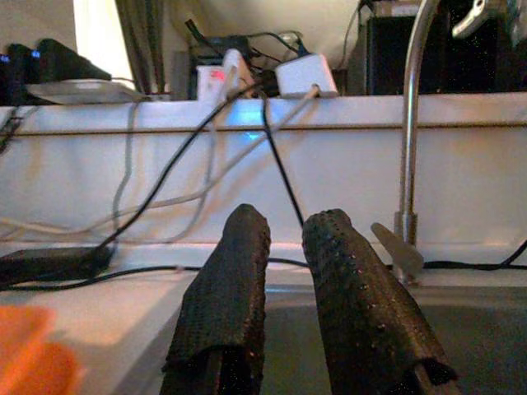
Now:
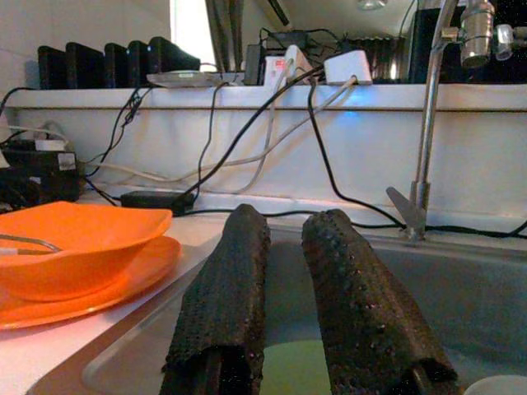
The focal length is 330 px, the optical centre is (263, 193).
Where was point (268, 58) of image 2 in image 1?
[200, 68]
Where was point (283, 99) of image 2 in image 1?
[227, 118]
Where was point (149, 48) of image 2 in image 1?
[36, 55]
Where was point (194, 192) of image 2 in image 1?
[110, 246]
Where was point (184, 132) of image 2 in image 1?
[90, 165]
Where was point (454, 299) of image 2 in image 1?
[467, 360]
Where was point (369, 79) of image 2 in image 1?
[334, 89]
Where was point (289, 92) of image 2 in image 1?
[233, 108]
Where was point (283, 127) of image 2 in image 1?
[230, 152]
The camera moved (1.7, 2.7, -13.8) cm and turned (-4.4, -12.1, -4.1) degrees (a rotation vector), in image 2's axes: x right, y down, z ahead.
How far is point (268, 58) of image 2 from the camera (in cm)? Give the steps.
Same point in image 1: (200, 68)
Lens distortion: small
With the camera's turn undone = (200, 68) rotated by (4.4, 12.1, 4.1) degrees = (280, 38)
Disparity in y = 38 - 58 = -20 px
Pixels from centre = 38 - 193 = -155 px
Depth = (focal length × move down - pixels from centre × move ahead) / disparity = (330 × 2.7 - (-155) × (-13.8)) / (-20) = (891 - 2139) / (-20) = -1248 / (-20) = 62.4 cm
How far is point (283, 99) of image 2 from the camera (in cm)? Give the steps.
Same point in image 1: (227, 118)
Lens distortion: small
With the camera's turn undone = (227, 118) rotated by (4.4, 12.1, 4.1) degrees = (303, 91)
Disparity in x = 303 - 283 = 20 px
Pixels from centre = 303 - 263 = 40 px
Depth = (focal length × move right - pixels from centre × move ahead) / disparity = (330 × 1.7 - 40 × (-13.8)) / 20 = (561 - (-552)) / 20 = 1113 / 20 = 55.6 cm
